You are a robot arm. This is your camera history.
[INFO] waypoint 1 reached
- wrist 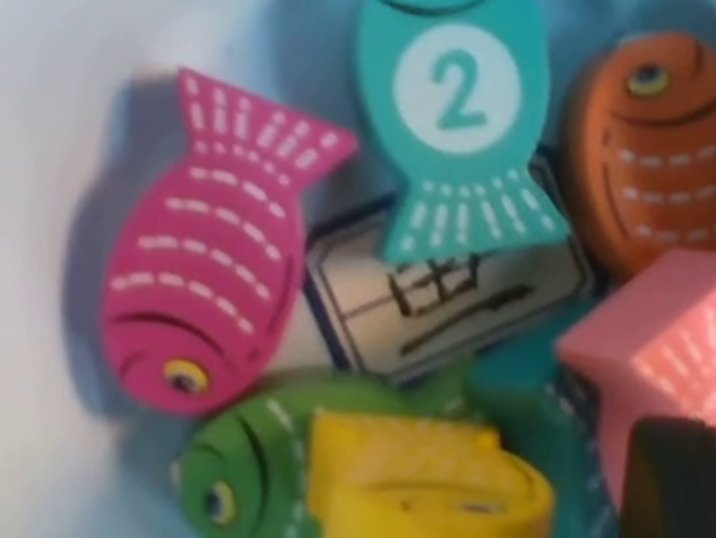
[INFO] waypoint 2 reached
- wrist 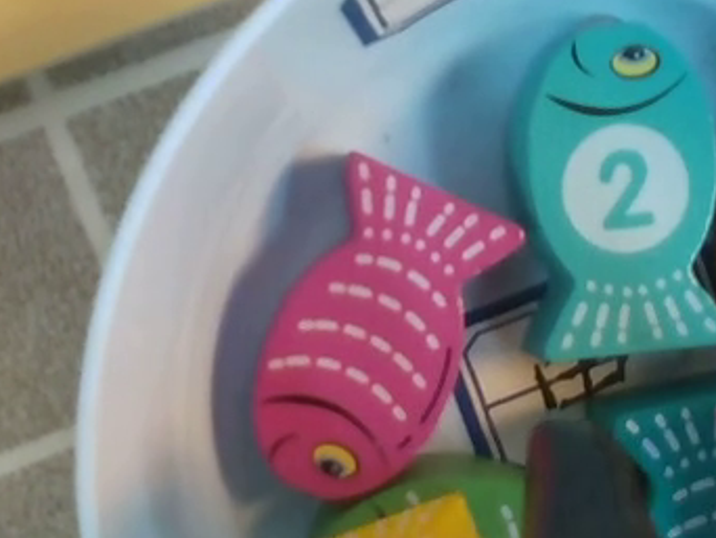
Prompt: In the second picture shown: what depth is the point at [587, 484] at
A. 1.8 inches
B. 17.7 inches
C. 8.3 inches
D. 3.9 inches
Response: D

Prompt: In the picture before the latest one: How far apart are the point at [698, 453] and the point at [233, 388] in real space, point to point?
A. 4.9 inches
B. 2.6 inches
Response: B

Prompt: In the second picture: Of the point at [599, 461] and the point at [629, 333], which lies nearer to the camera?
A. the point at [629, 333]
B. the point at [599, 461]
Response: B

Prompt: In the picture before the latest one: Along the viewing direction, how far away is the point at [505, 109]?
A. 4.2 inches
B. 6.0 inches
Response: B

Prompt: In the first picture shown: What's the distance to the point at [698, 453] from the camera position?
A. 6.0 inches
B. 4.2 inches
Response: B

